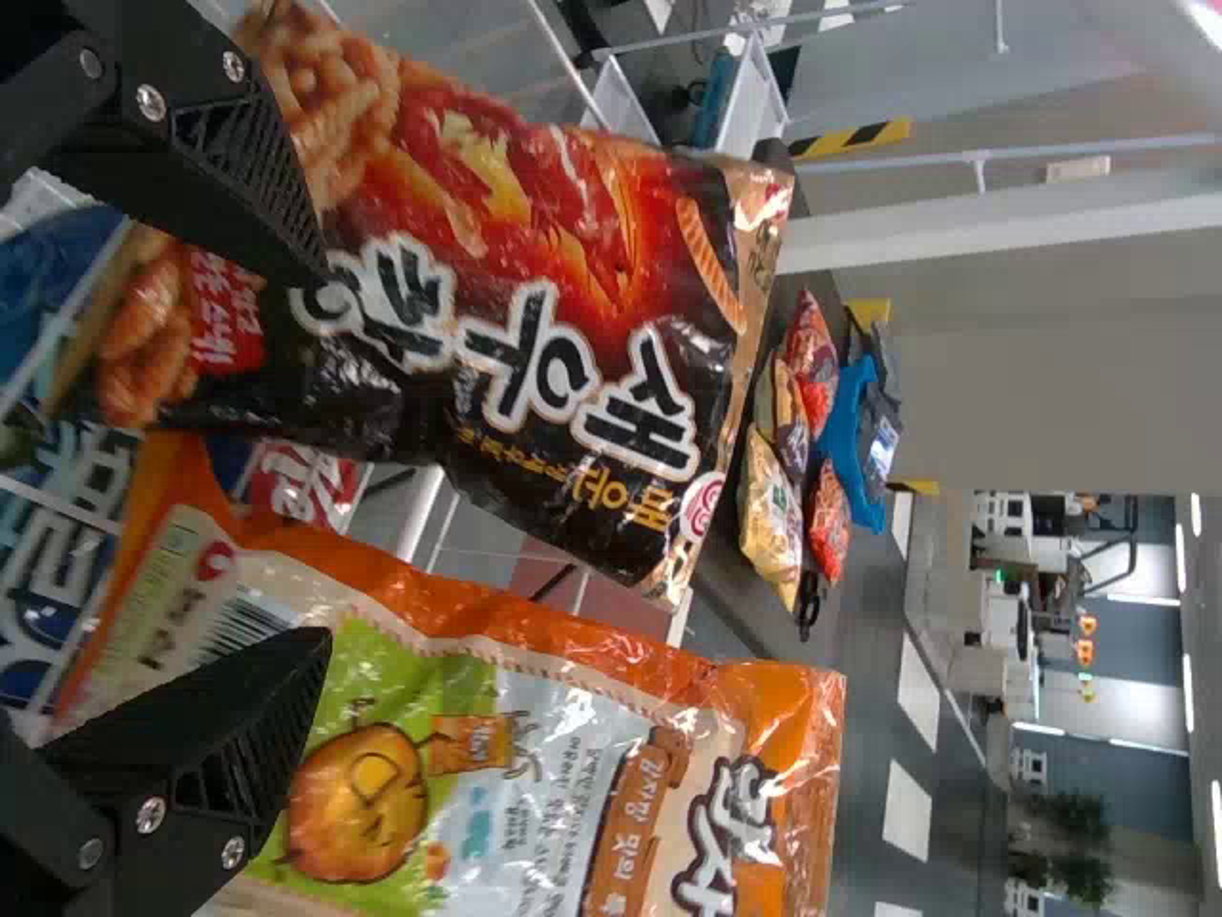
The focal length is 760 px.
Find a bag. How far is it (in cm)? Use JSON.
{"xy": [537, 319], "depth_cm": 23.2}
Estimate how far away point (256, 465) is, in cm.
27.4
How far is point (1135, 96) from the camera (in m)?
1.615
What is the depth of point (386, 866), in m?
0.173
